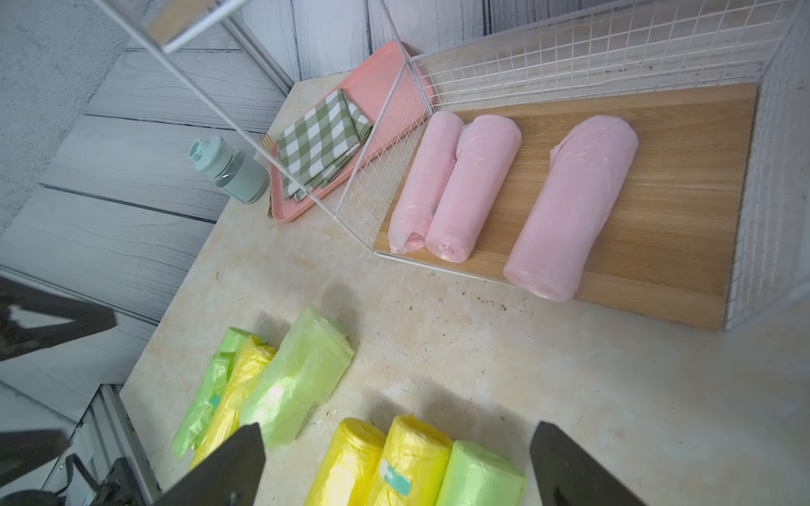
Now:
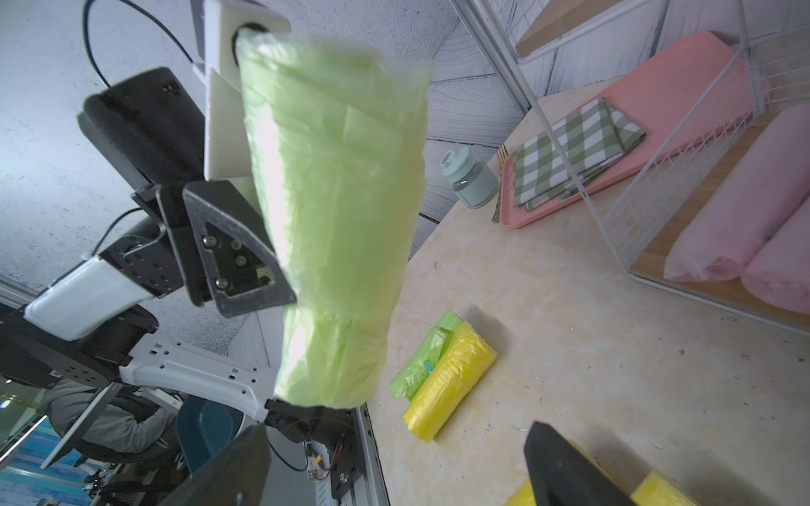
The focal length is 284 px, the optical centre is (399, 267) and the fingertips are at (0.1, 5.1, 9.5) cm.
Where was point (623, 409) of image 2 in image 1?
[383, 369]
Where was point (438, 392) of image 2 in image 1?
[224, 426]
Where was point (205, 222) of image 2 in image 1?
out of view
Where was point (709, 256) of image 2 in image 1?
[406, 231]
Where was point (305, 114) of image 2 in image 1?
out of view
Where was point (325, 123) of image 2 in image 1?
out of view
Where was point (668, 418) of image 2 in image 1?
[408, 364]
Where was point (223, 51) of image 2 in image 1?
out of view
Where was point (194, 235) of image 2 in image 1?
out of view
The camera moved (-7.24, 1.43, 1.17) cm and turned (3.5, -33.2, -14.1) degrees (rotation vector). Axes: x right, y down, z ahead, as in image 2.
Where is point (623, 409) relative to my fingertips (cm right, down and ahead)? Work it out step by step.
In image 1: (383, 369)
Lens distortion: small
Without the rotation = (383, 369) rotated by (-3.5, 33.2, 14.1) degrees = (529, 418)
Shift in x = 529 - 623 = -94 px
Pixels from centre = 529 - 399 = 130 px
Depth = (focal length · move right - pixels from centre · move ahead) / shift = (284 · (-7.24) - 130 · 1.17) / (-94) = (-2056.16 - 152.1) / (-94) = -2208.26 / (-94) = 23.5 cm
Right of the camera ≈ 18.6 cm
Down from the camera ≈ 10.9 cm
Offset = (right, down, depth) - fingertips = (18.6, 10.9, 23.5) - (0.1, 5.1, 9.5) = (18.5, 5.8, 14.0) cm
Between the fingers? no
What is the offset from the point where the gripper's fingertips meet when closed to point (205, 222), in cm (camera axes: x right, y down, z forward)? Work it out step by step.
In image 1: out of view, so can't triangulate
Estimated depth ≈ 13.5 cm
Right of the camera = (x - centre x) · depth / focal length = (205 - 399) · 13.5 / 284 = -9.2 cm
Down from the camera = (y - centre y) · depth / focal length = (222 - 267) · 13.5 / 284 = -2.1 cm
Offset = (right, down, depth) - fingertips = (-9.2, -2.1, 13.5) - (0.1, 5.1, 9.5) = (-9.3, -7.2, 4.0) cm
Between the fingers? no
